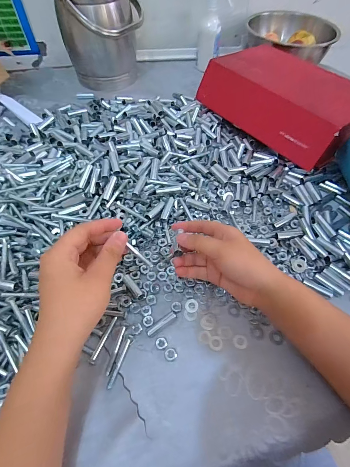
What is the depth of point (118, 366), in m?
0.289
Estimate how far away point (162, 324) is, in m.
0.316
